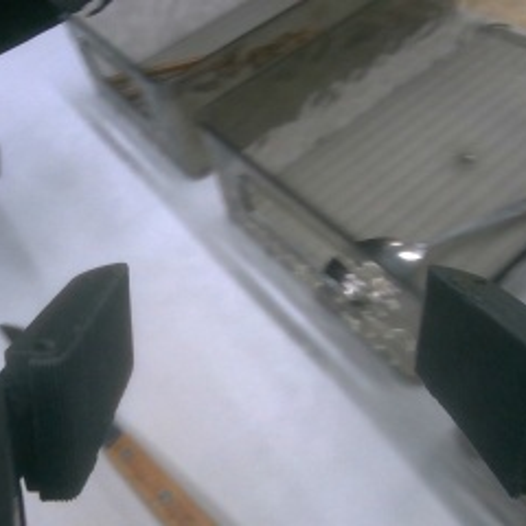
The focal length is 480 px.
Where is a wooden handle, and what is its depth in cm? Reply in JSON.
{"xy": [163, 494], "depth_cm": 20.4}
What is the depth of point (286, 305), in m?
0.254
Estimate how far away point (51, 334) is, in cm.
7.1
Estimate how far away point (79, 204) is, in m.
0.322
